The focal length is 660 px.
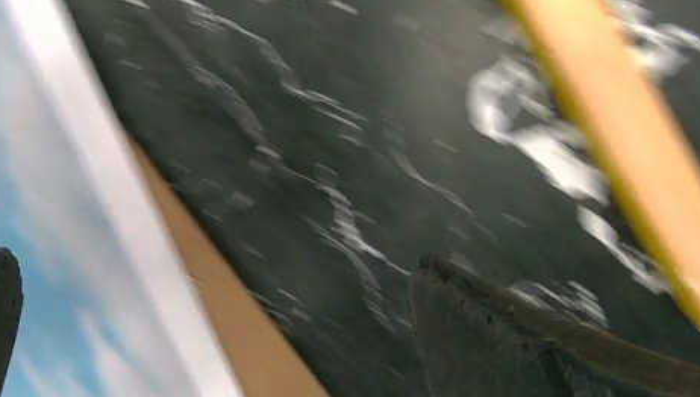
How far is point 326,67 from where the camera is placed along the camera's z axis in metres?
0.190

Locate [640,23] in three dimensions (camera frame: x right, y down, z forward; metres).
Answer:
(0.077, -0.048, 0.194)

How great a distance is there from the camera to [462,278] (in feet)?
0.422

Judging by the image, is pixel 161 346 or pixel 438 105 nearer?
pixel 438 105

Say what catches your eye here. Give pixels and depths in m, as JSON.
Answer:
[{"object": "table", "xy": [320, 43], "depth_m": 0.187}]

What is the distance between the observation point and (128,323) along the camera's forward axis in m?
0.215

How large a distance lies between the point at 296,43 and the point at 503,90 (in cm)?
6.1

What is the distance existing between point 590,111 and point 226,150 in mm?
103

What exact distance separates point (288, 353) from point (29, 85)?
122 mm

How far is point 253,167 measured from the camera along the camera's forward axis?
200 mm

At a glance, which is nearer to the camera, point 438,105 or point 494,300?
point 494,300

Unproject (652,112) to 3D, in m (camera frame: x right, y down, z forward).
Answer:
(0.082, -0.024, 0.199)

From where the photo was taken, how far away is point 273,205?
0.205m

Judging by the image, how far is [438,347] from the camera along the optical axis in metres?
0.135

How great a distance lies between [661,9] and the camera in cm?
19.3

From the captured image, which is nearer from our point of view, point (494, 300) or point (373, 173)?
point (494, 300)

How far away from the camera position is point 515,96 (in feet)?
0.653

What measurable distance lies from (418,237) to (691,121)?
0.083 meters
